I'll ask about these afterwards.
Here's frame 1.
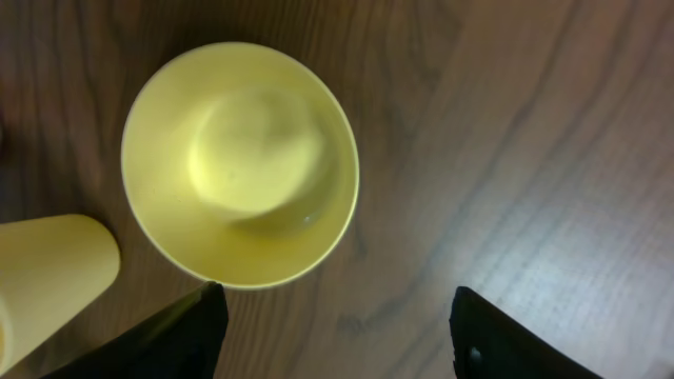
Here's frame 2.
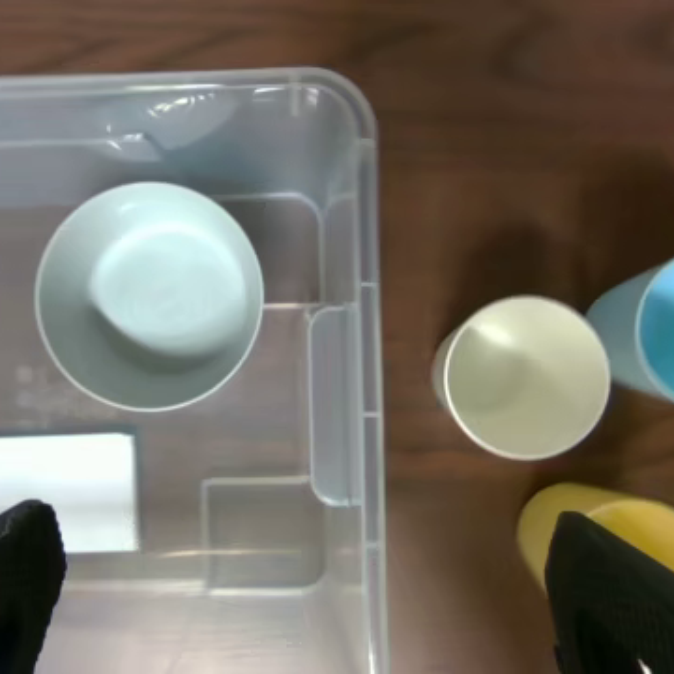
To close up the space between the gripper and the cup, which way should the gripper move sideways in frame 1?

left

